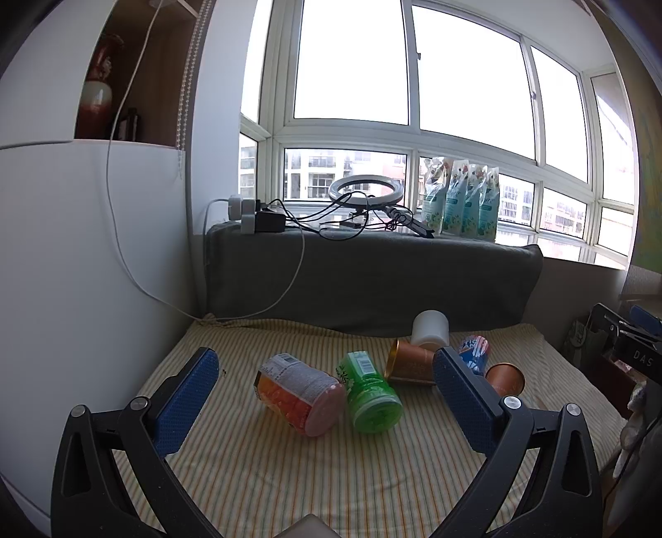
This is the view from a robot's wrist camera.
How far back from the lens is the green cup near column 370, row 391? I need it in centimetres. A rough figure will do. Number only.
28
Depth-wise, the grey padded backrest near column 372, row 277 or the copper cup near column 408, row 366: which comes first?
copper cup
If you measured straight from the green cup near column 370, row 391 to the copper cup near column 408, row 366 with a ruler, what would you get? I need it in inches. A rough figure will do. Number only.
4
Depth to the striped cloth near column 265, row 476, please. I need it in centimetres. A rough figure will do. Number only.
21
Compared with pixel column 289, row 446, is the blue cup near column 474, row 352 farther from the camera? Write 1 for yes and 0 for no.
1
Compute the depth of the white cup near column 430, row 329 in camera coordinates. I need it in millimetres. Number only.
405
